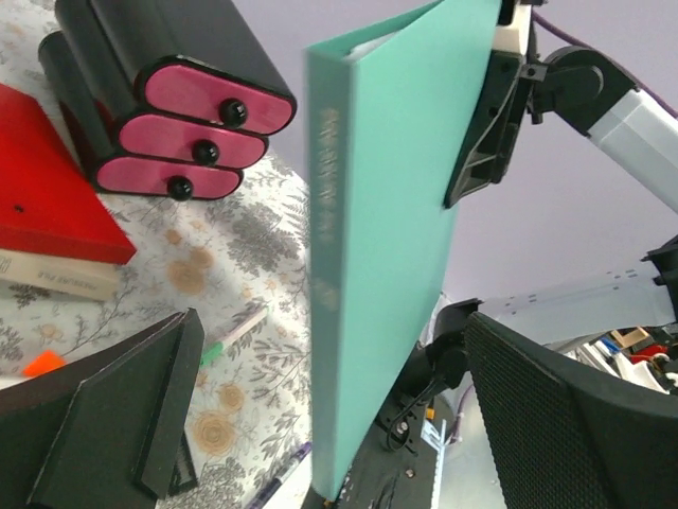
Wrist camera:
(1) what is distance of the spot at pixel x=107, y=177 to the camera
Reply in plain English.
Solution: By my estimate, the spot at pixel x=107, y=177 is 18.6 inches from the camera.
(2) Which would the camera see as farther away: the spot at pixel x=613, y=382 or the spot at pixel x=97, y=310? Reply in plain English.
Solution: When the spot at pixel x=613, y=382 and the spot at pixel x=97, y=310 are compared by camera distance, the farther is the spot at pixel x=97, y=310.
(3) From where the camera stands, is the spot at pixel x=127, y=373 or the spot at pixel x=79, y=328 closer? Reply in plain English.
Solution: Of the spot at pixel x=127, y=373 and the spot at pixel x=79, y=328, the shallower in depth is the spot at pixel x=127, y=373.
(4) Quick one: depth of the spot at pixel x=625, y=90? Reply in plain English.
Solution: The range from the camera to the spot at pixel x=625, y=90 is 15.3 inches.
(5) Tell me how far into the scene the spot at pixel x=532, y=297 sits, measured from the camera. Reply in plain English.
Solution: The spot at pixel x=532, y=297 sits 20.9 inches from the camera.
